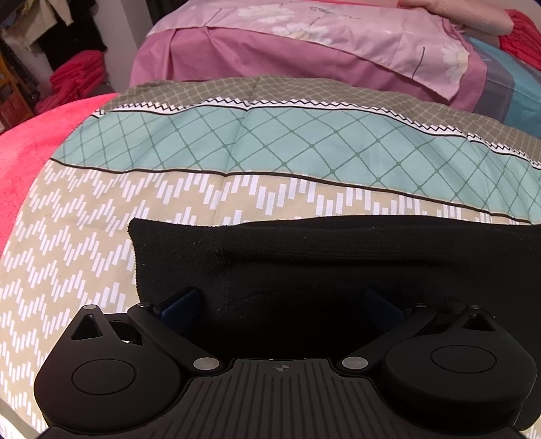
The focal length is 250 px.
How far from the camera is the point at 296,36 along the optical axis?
1.669 ft

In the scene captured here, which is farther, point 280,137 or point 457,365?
point 280,137

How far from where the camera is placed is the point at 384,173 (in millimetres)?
185

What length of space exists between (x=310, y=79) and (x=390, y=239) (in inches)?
8.90

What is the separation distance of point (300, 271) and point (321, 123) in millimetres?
138

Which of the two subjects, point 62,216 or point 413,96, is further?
point 413,96

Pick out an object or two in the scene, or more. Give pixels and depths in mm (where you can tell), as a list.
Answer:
- pink floral quilt [304, 30]: 502 mm
- bright pink blanket [20, 162]
- patterned bedspread [236, 145]: 201 mm

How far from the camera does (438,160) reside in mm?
190

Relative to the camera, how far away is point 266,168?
0.612 ft

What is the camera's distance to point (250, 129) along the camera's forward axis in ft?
0.683

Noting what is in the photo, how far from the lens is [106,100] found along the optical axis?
271 millimetres

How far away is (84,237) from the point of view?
170 millimetres

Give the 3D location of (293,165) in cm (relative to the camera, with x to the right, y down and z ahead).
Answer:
(1.0, -4.8, 18.6)

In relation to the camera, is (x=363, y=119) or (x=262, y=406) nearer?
(x=262, y=406)

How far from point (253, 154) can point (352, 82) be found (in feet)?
1.790

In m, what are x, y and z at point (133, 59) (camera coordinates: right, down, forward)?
(-0.978, -1.121, 1.182)

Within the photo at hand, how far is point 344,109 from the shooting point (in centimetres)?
21.1
